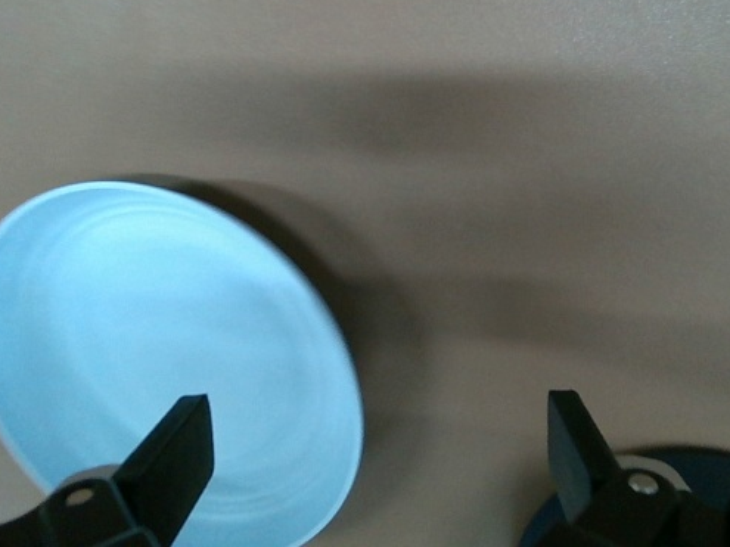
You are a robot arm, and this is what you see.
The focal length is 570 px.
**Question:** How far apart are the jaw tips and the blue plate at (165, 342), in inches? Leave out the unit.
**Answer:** 6.5

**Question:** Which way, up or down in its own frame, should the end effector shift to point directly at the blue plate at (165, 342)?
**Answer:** down

